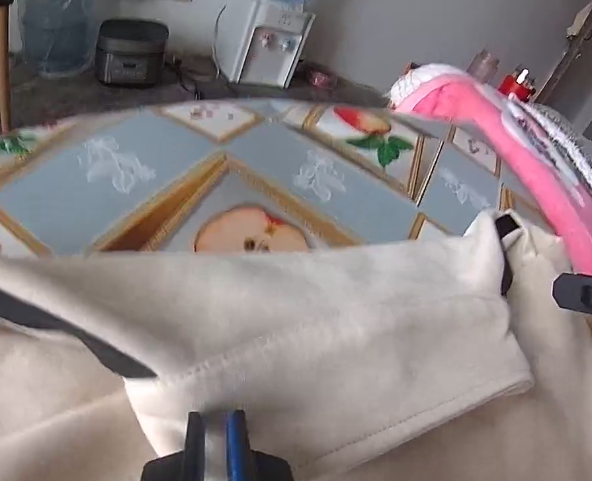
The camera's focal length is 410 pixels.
round table in view: Y
depth difference (the rice cooker at (133, 52) farther than the spot at (42, 194)): 96.0cm
distant one of the spot at (2, 94), the spot at (154, 309): The spot at (2, 94)
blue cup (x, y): No blue cup in view
measured depth of the spot at (88, 390): 13.0cm
